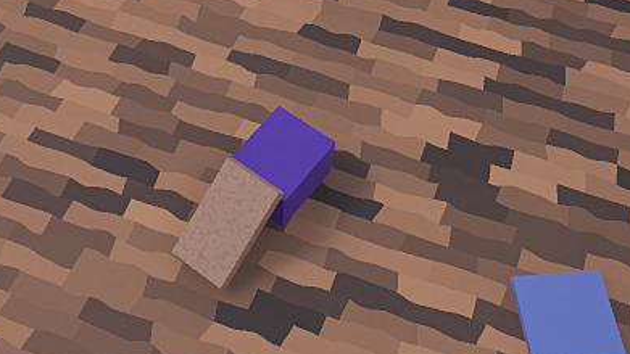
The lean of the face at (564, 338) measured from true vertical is 90 degrees.
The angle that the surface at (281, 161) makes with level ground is 0 degrees.
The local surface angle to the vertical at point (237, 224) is 55 degrees.
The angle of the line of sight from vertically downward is 29 degrees.
